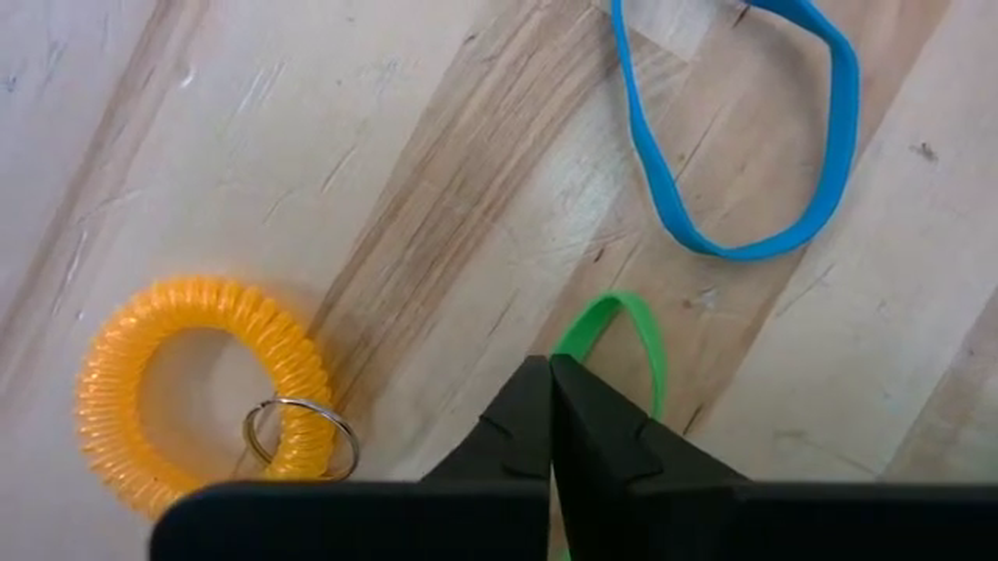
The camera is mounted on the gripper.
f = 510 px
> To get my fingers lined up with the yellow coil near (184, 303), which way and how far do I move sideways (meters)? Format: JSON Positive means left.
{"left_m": 0.07}
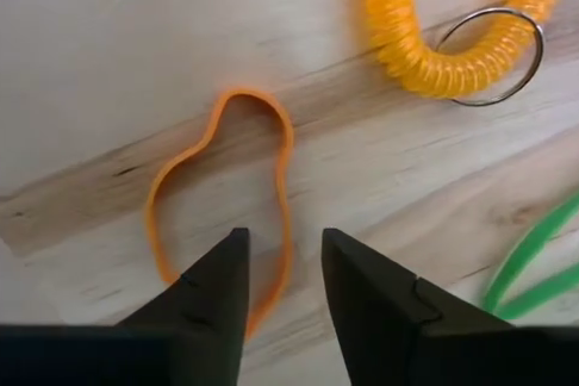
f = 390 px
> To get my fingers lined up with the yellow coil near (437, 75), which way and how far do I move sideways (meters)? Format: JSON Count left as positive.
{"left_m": -0.03}
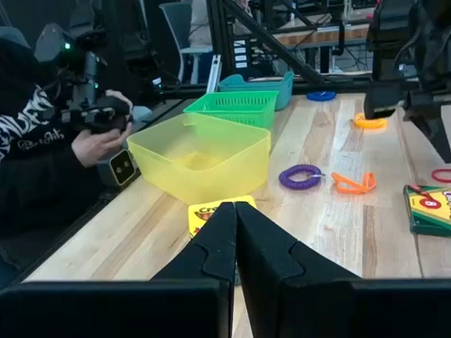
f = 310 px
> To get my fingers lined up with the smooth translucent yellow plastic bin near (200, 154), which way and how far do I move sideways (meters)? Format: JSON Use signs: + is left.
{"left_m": 0.03}
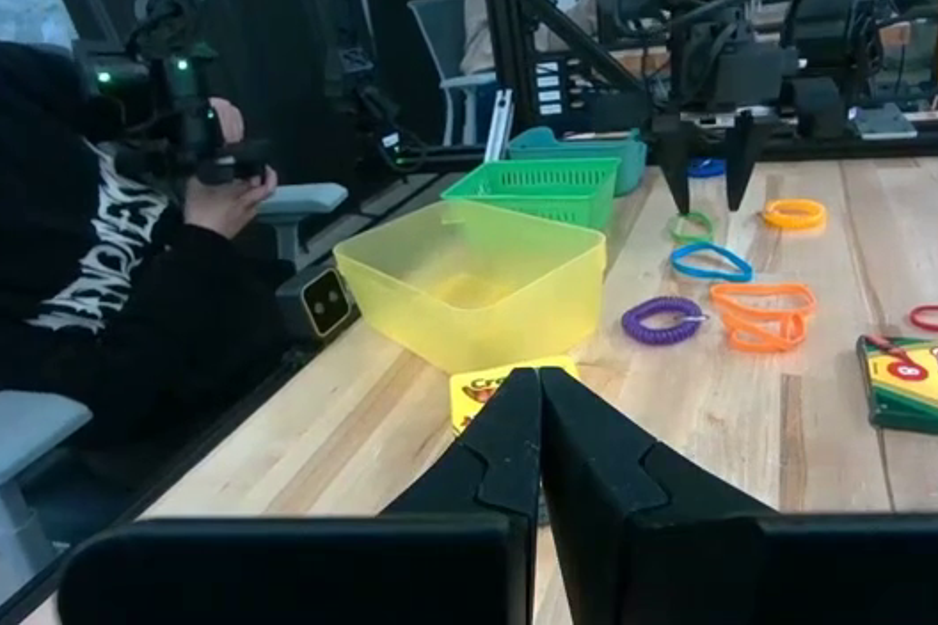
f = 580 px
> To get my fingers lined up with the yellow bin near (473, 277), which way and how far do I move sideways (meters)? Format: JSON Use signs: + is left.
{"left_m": 0.03}
